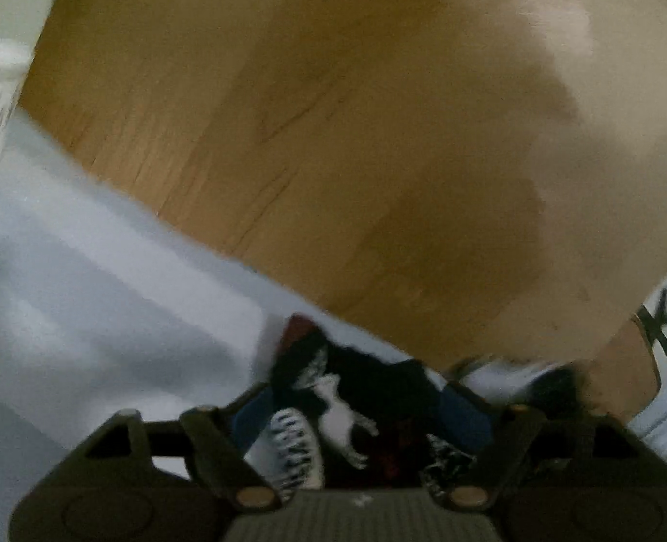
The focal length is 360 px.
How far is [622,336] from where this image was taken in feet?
1.316

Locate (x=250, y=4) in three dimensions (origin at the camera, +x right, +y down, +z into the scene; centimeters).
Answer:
(-6.6, -20.1, 21.4)

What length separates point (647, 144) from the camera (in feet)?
0.782

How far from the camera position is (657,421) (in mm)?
514

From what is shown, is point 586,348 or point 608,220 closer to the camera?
point 608,220

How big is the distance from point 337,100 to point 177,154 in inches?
5.54

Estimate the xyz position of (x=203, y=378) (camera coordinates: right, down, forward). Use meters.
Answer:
(-0.088, 0.069, 0.223)

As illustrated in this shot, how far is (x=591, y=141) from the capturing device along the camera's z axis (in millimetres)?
253

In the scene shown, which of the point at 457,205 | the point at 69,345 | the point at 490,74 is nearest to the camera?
the point at 69,345

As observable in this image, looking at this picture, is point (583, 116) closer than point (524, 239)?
Yes

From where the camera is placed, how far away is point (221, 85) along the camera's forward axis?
25.4cm

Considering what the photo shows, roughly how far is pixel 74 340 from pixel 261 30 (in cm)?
24.7

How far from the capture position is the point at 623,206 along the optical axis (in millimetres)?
290

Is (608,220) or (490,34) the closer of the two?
(490,34)

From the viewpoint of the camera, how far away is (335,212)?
316mm

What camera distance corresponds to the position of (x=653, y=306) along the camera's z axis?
387mm

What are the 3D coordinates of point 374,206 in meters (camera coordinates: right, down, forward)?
(0.036, -0.057, 0.313)

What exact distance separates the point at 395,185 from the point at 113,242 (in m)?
0.237

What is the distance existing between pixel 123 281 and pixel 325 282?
0.188 m

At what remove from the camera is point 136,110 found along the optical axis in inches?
10.25

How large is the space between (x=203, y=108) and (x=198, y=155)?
4.1 cm

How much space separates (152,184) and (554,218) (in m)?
0.382

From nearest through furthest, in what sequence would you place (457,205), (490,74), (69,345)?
(69,345) → (490,74) → (457,205)
